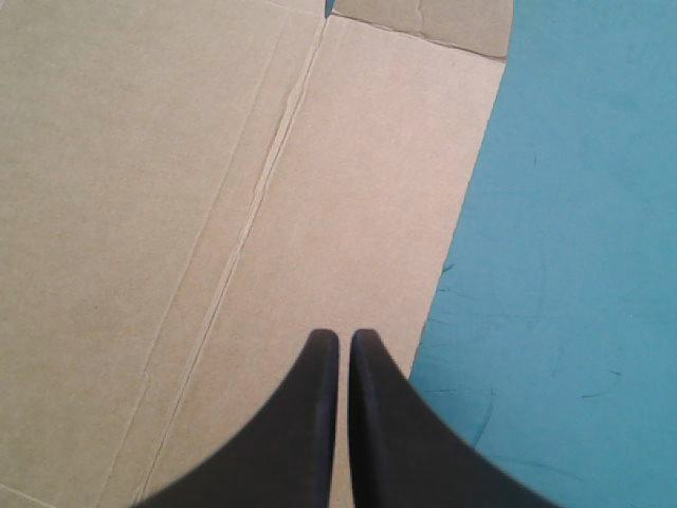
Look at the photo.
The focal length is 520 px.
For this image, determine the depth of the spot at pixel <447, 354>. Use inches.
9.6 in.
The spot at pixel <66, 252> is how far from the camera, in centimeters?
26.2 cm.
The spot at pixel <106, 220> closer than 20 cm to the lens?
No.
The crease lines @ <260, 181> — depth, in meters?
0.266 m.
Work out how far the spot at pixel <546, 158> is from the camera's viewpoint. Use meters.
0.263 m.
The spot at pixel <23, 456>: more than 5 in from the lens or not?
Yes.
